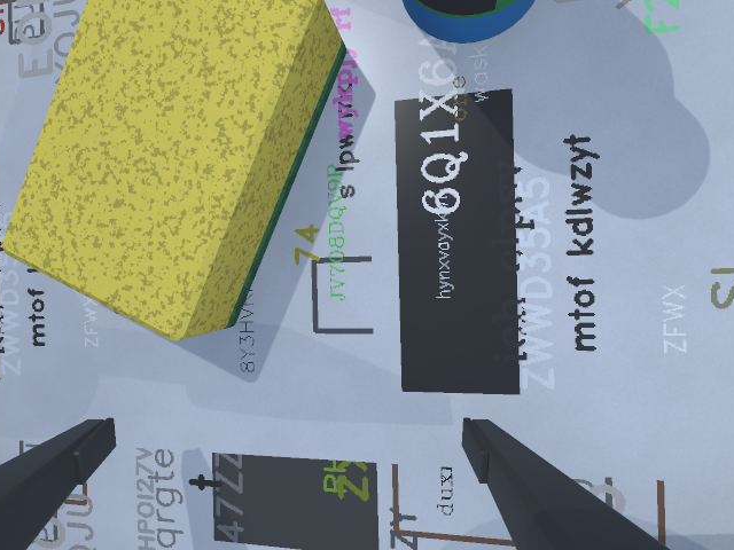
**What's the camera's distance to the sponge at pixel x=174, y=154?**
approximately 12.8 cm

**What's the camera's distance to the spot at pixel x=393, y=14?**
approximately 15.4 cm

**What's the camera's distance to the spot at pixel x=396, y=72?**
approximately 15.4 cm

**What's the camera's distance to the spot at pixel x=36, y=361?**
approximately 17.8 cm

